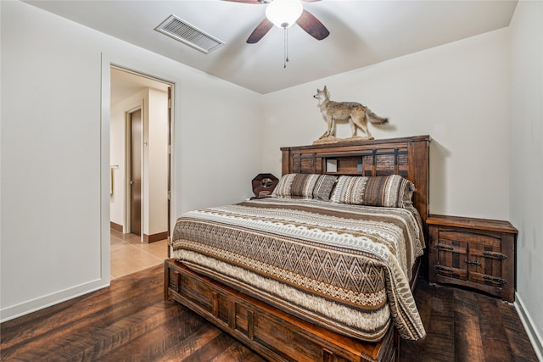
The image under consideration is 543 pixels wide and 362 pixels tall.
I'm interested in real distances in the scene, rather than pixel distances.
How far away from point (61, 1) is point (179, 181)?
192 cm

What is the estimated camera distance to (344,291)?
1138mm

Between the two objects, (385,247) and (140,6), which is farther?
(140,6)

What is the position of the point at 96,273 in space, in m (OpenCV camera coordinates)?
(-1.71, 0.90, 2.34)

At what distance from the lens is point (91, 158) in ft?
7.59

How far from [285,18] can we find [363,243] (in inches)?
61.2

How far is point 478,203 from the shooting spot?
251 cm

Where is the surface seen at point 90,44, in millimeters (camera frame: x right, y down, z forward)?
(-1736, -1309, 2297)

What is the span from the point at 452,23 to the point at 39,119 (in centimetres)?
384

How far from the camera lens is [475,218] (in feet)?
8.22

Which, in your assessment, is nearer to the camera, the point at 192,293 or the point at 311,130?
the point at 192,293

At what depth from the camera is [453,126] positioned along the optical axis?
2629 mm

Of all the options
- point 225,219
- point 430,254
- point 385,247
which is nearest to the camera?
point 385,247

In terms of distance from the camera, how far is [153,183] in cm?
397

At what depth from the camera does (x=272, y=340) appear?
1381 millimetres

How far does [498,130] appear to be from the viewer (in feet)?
7.89

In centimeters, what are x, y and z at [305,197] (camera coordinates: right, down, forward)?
(41, 21, 293)

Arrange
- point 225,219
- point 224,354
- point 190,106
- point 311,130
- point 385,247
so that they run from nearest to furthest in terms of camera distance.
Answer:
point 385,247, point 224,354, point 225,219, point 190,106, point 311,130

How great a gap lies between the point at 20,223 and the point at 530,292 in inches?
153

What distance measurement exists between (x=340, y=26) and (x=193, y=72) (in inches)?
75.7

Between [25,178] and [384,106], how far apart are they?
3764mm

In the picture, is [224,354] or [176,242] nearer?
[224,354]

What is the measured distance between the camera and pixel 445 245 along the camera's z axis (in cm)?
237
